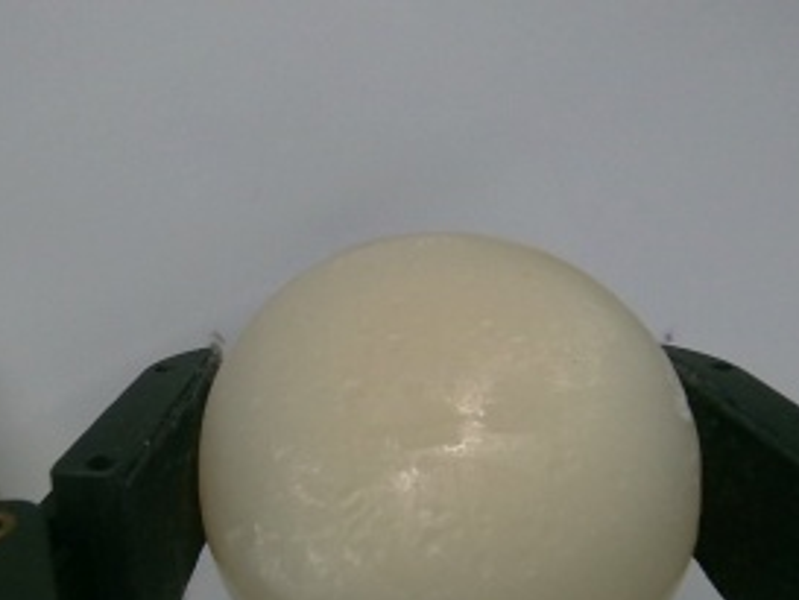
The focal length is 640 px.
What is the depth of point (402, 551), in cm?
6.7
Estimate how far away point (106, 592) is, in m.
0.068
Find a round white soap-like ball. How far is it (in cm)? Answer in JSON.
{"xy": [452, 460], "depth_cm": 7.0}
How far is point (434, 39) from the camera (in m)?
0.266
